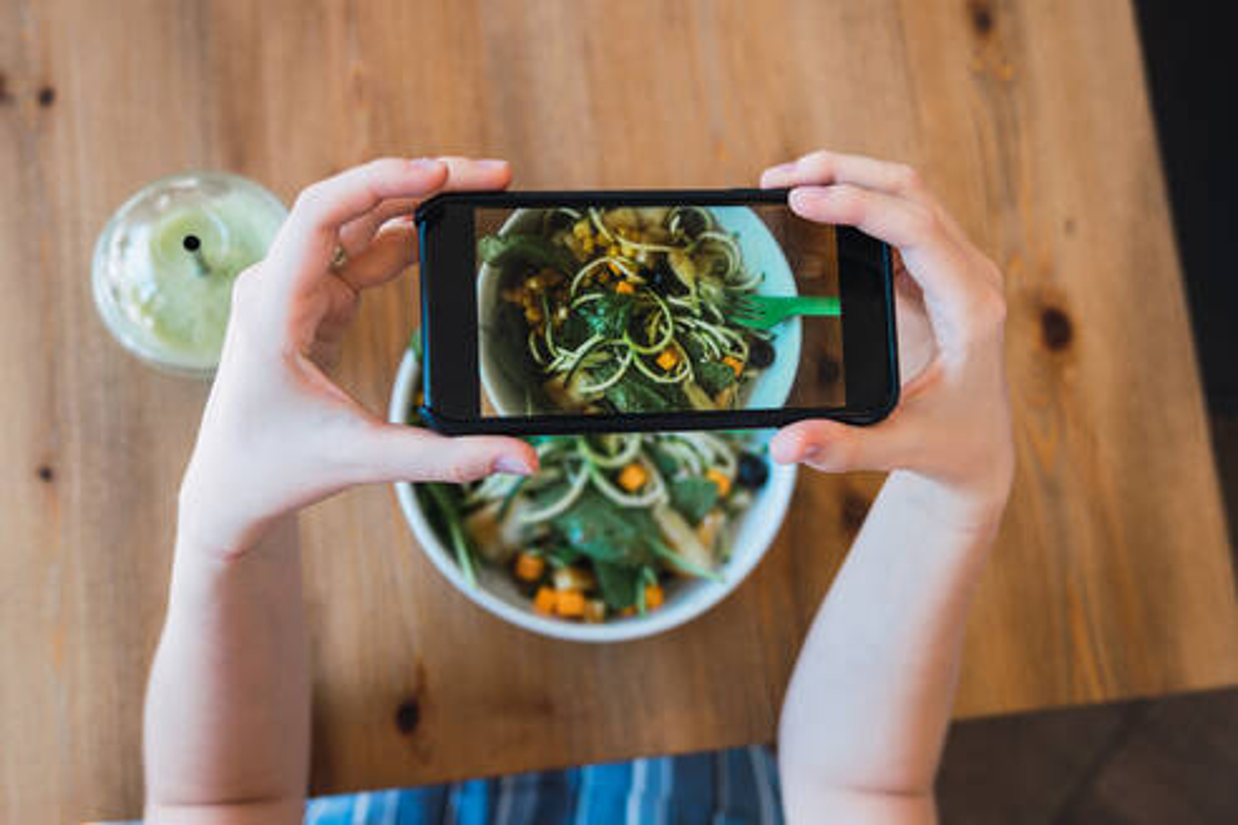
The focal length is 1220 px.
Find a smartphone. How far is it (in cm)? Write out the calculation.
Pixel: (647, 315)
Endpoints: (421, 305), (889, 320)
Size in the image = √((889 - 421)² + (320 - 305)²) = 468 px
Actual size ≈ 15.5 cm
Distance from the camera = focal length · actual size / size in the image = 1220 · 15.5 / 468 = 40.4 cm
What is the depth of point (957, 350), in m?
0.450
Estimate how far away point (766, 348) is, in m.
0.406
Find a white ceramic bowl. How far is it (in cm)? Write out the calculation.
Pixel: (610, 630)
Endpoints: (408, 524), (746, 574)
Size in the image = √((746 - 408)² + (574 - 524)²) = 342 px
Actual size ≈ 14.2 cm
Distance from the camera = focal length · actual size / size in the image = 1220 · 14.2 / 342 = 50.7 cm
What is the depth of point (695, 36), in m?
0.581
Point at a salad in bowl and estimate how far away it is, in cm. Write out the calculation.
Pixel: (602, 526)
Endpoints: (411, 526), (778, 526)
Size in the image = 778 - 411 = 367 px
Actual size ≈ 15.8 cm
Distance from the camera = focal length · actual size / size in the image = 1220 · 15.8 / 367 = 52.5 cm
